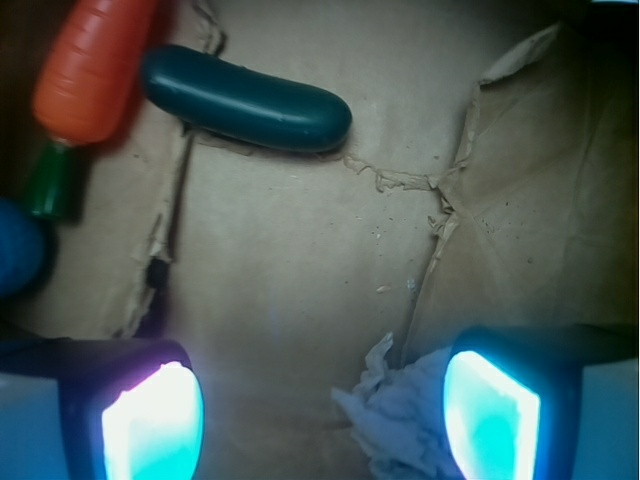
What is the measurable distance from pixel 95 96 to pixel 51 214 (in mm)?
47

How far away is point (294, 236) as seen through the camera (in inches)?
5.17

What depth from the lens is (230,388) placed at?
0.445ft

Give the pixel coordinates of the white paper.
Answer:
(401, 420)

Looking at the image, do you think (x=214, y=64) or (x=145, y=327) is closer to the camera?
(x=214, y=64)

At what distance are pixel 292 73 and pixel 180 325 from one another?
0.110 metres

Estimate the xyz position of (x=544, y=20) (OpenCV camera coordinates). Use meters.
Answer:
(0.090, -0.084, 0.111)

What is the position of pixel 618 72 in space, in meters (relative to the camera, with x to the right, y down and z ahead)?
(0.114, -0.063, 0.104)

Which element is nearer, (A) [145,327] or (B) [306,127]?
(B) [306,127]

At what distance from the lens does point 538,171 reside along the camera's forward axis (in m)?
0.119

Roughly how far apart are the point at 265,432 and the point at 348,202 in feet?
0.315

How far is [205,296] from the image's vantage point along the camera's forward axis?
5.28 inches

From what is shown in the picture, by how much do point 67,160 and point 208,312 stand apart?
0.079 m

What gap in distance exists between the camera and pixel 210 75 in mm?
105

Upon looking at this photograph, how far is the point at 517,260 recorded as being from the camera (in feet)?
0.412

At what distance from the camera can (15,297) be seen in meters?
0.135

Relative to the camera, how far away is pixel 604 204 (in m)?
0.113
